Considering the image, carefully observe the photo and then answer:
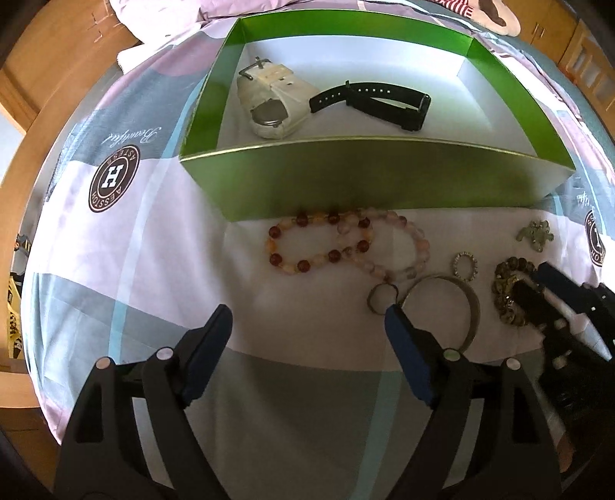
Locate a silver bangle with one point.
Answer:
(457, 300)

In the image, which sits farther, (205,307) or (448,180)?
(205,307)

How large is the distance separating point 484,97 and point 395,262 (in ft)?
0.776

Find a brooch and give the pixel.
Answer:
(536, 234)

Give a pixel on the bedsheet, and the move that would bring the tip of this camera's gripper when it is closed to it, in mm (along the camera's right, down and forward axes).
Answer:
(134, 250), offset (-135, -30, 19)

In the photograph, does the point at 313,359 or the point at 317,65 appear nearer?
the point at 313,359

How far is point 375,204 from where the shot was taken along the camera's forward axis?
142 millimetres

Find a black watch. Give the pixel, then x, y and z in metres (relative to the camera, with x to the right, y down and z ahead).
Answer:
(373, 102), at (0.054, -0.117, 0.164)

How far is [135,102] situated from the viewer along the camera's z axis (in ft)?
0.651

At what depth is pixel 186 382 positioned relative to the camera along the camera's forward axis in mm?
61

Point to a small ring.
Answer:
[380, 298]

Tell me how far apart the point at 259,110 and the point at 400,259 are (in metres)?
0.152

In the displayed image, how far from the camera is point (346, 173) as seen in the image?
0.108 metres

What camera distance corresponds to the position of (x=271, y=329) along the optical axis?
0.131m

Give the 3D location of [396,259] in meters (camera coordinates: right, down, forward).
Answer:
(0.056, 0.009, 0.141)

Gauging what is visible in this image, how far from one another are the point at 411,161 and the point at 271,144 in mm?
64

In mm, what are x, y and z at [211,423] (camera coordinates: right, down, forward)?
(-62, 116, 111)

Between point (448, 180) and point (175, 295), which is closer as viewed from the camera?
point (448, 180)

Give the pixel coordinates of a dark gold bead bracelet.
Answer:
(507, 292)

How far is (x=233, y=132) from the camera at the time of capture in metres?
0.160

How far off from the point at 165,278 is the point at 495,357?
0.243 m

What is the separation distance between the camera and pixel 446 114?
18.1 centimetres

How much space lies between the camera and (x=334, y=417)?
0.113 meters
